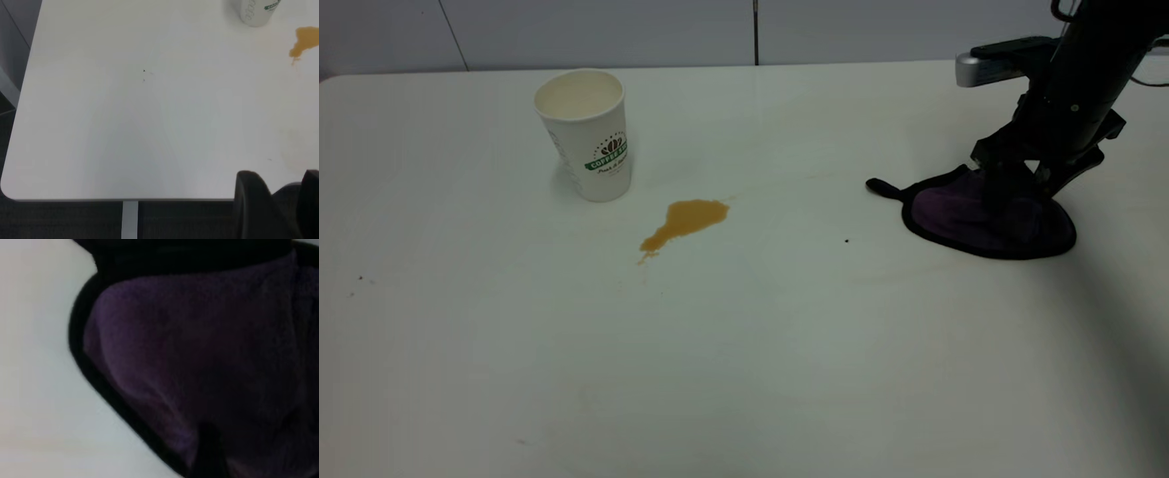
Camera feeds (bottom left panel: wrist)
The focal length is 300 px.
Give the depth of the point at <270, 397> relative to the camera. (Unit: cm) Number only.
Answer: 13.7
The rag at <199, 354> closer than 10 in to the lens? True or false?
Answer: True.
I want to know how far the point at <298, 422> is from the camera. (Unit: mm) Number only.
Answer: 138
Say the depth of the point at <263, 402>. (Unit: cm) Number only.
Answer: 13.7
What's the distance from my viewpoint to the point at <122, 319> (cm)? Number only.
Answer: 13.8
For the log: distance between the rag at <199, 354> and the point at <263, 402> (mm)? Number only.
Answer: 36
